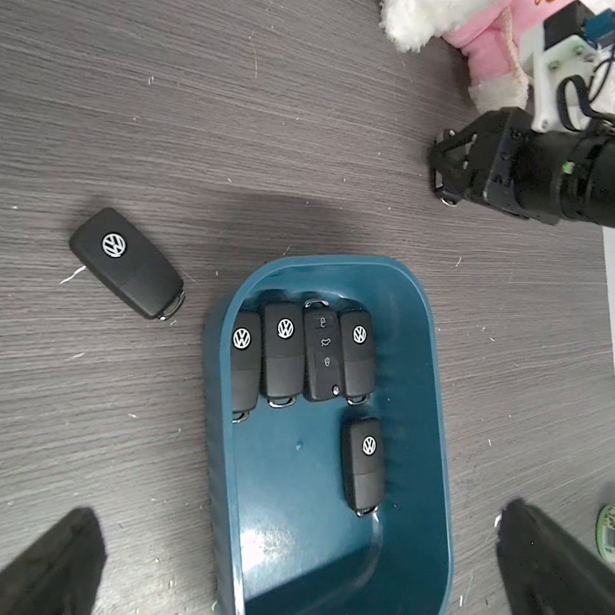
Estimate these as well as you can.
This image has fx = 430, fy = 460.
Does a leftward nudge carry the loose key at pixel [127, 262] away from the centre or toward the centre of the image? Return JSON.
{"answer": "away from the centre"}
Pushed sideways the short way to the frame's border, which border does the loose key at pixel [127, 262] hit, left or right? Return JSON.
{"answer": "left"}
